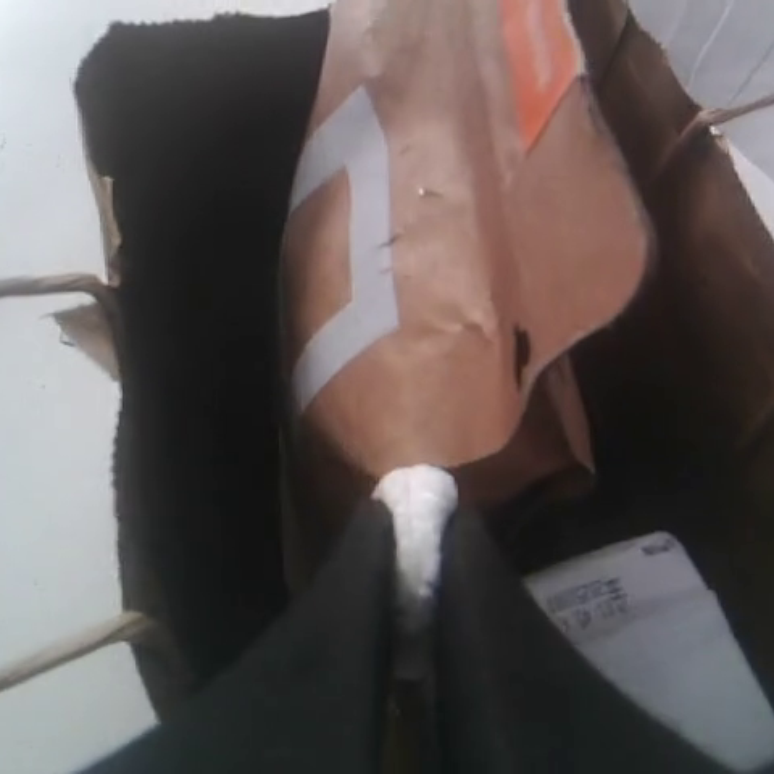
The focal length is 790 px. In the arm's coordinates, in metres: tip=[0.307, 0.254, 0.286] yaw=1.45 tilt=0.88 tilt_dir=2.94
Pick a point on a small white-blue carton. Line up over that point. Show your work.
Small white-blue carton: at (645, 637)
Spot straight below the gripper: (341, 724)
Gap right in the image ≈ 0.043 m
Gap up in the image ≈ -0.006 m, ignoring height (the point only appears above the landing spot because of the viewpoint)
Image right, in the arm's axes = (cos(yaw), sin(yaw)) = (cos(1.45), sin(1.45)) = (0.121, 0.993)
Image up, in the arm's axes = (-sin(yaw), cos(yaw)) = (-0.993, 0.121)
Move = gap right × image right + gap up × image up = 0.043 × (0.121, 0.993) + (-0.006) × (-0.993, 0.121) = (0.011, 0.042) m
Goal = tip + move = (0.307, 0.254) + (0.011, 0.042) = (0.318, 0.296) m
Distance to move = √(0.011² + 0.042²) = 0.043 m
Lined up before the move (within 0.02 m)? 0.043 ≥ 0.02, so no
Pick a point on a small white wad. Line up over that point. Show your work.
Small white wad: at (416, 505)
Spot straight below the gripper: (341, 724)
Gap right in the image ≈ -0.002 m
Gap up in the image ≈ 0.005 m
Image right, in the arm's axes = (cos(yaw), sin(yaw)) = (cos(1.45), sin(1.45)) = (0.121, 0.993)
Image up, in the arm's axes = (-sin(yaw), cos(yaw)) = (-0.993, 0.121)
Move = gap right × image right + gap up × image up = -0.002 × (0.121, 0.993) + 0.005 × (-0.993, 0.121) = (-0.005, -0.001) m
Goal = tip + move = (0.307, 0.254) + (-0.005, -0.001) = (0.302, 0.253) m
Distance to move = √((-0.005)² + (-0.001)²) = 0.005 m
Lined up before the move (within 0.02 m)? 0.005 < 0.02, so yes
